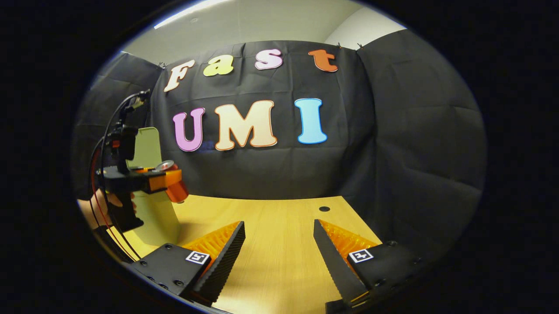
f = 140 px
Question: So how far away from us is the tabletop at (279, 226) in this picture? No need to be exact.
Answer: I'd say 45cm.

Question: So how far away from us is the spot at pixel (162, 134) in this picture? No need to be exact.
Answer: I'd say 76cm.

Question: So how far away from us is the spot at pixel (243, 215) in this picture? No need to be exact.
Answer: I'd say 53cm.

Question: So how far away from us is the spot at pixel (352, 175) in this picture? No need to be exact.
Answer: I'd say 72cm.

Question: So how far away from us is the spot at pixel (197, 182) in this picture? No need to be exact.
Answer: I'd say 78cm.

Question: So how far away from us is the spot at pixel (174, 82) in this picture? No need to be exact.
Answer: I'd say 77cm.

